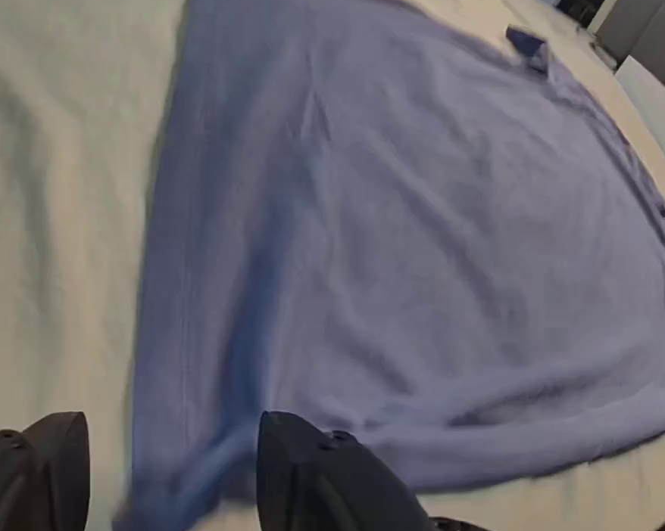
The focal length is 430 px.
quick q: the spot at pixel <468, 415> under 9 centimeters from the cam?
No.
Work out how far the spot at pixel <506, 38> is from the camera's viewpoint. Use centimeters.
Approximately 57.3 centimeters.
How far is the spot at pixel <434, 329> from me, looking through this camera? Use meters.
Approximately 0.219 meters.
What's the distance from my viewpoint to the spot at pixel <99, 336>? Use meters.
Approximately 0.142 meters.
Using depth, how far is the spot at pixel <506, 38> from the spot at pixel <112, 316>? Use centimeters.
Approximately 65.7 centimeters.
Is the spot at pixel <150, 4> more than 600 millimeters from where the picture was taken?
No.
